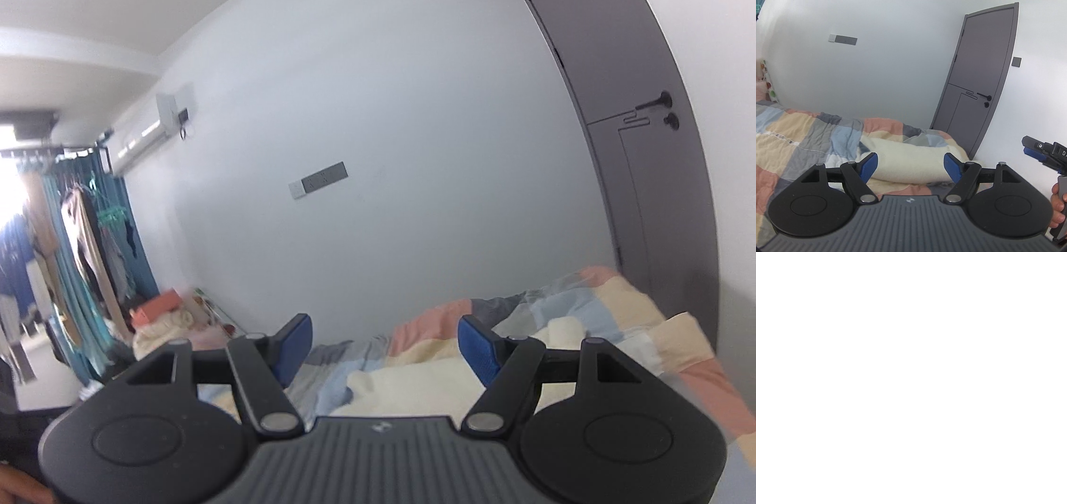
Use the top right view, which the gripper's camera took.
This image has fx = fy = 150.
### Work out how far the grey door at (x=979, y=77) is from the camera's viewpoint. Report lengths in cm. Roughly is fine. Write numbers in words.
One hundred thirty-four centimetres

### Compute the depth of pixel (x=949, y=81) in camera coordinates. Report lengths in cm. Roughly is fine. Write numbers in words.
One hundred eighty-nine centimetres

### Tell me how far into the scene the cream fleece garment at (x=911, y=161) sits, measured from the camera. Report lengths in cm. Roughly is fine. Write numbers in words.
Fifty-two centimetres

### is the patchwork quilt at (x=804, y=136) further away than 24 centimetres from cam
Yes

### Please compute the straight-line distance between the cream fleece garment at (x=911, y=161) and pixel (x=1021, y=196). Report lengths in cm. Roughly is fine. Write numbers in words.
Forty-nine centimetres

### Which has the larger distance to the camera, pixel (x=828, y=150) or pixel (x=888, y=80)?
Pixel (x=888, y=80)

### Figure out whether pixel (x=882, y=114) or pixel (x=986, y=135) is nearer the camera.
Pixel (x=986, y=135)

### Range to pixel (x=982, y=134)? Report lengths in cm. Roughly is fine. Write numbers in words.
One hundred twenty-two centimetres

